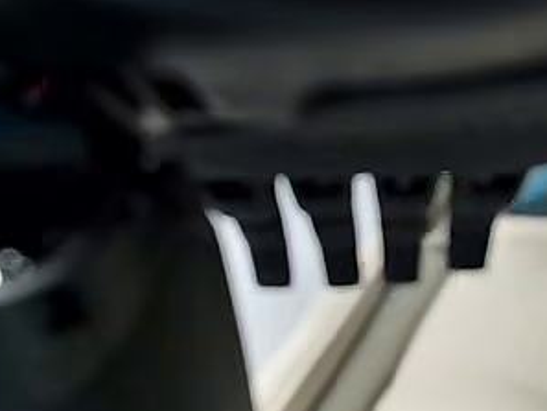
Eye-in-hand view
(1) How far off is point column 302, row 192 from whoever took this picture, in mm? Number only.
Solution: 98
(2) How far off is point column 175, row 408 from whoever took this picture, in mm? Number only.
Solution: 67
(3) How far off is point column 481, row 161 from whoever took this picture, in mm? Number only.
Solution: 68
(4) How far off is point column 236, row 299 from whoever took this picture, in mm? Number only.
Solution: 83
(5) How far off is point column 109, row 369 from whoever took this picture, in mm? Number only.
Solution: 61
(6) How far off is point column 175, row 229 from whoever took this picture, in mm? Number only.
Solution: 67
